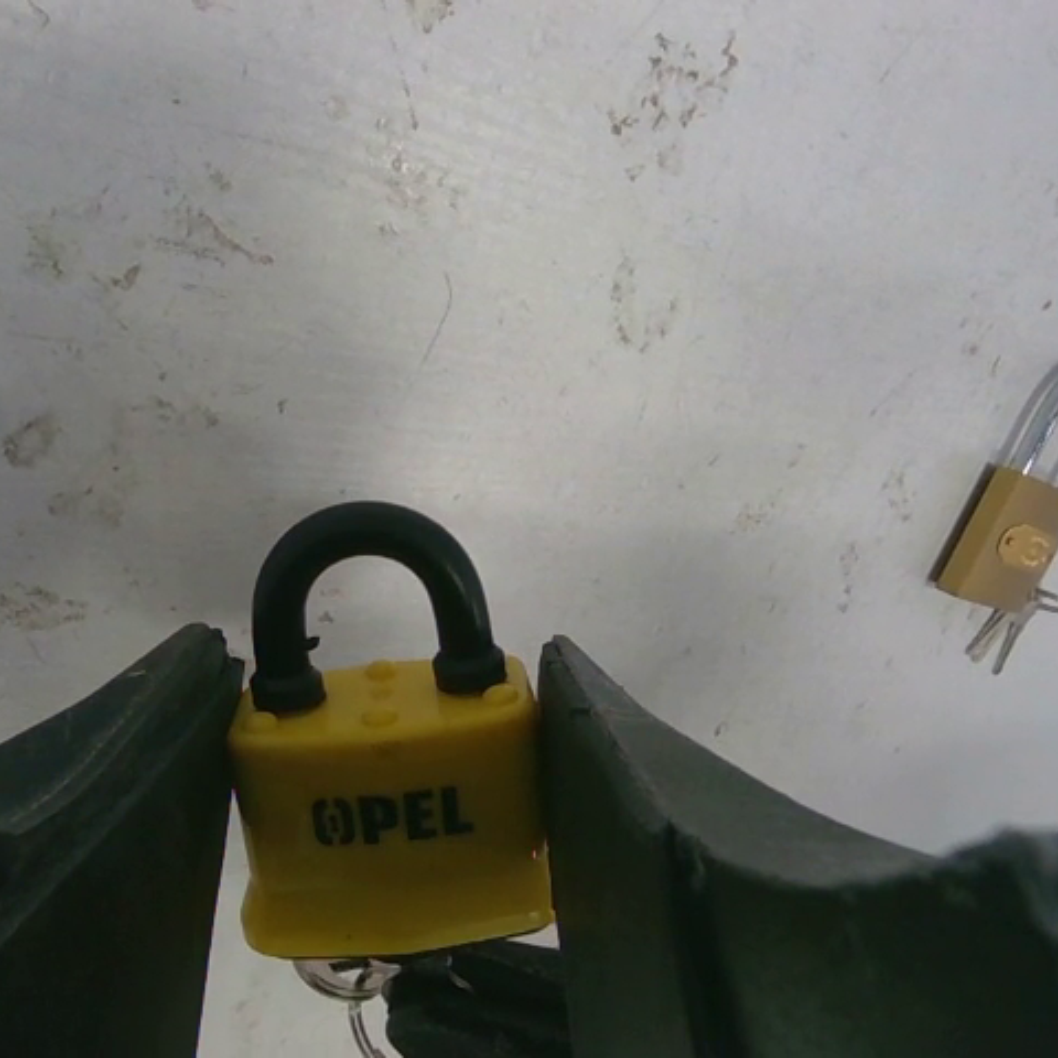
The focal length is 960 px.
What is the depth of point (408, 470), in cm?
20.9
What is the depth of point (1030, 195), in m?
0.29
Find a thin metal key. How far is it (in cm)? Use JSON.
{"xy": [1048, 605], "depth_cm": 41.8}
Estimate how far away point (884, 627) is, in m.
0.36
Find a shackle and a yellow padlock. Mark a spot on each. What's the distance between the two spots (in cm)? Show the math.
Shackle: pixel (353, 530), depth ≈ 13.1 cm
Yellow padlock: pixel (384, 750), depth ≈ 12.5 cm
Difference in the image plane ≈ 2.9 cm
Depth difference = 13.1 - 12.5 = 0.6 cm
Total distance = √(difference in the image plane² + depth difference²) = √(2.9² + 0.6²) = 3.0 cm
